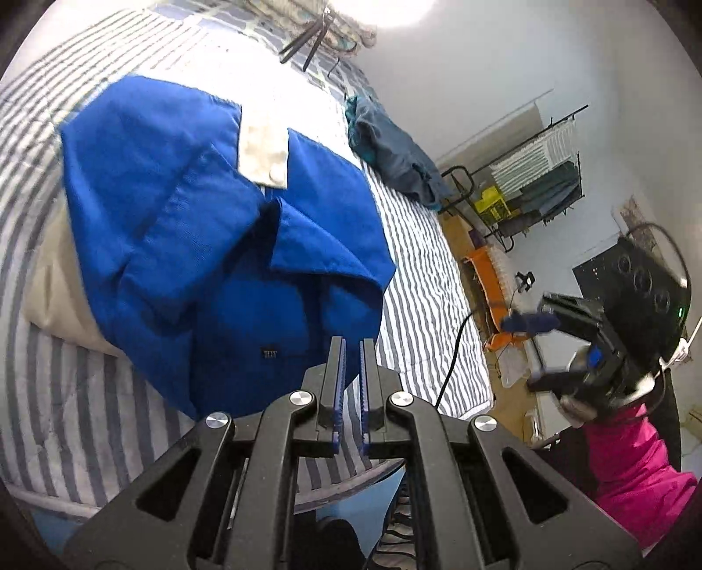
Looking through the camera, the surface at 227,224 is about 163 millimetres away.
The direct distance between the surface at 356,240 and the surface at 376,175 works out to 340 millimetres.
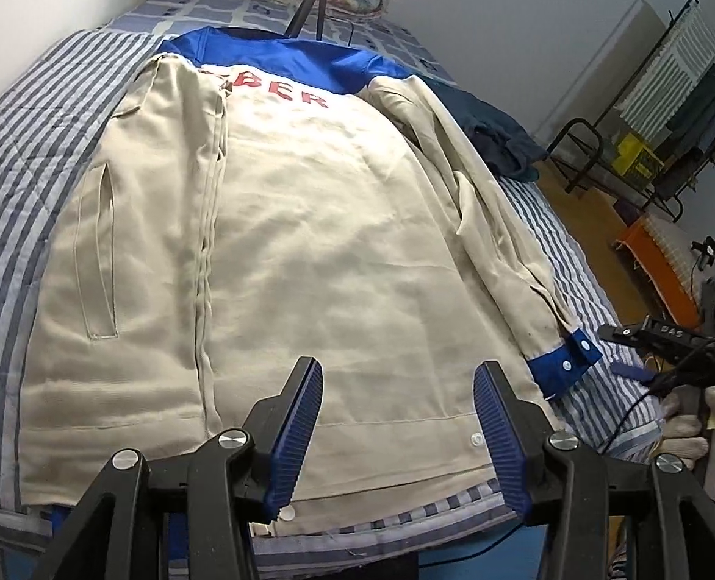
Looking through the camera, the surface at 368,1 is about 1051 millimetres away.
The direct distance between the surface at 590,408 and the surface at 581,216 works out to 1819 millimetres.
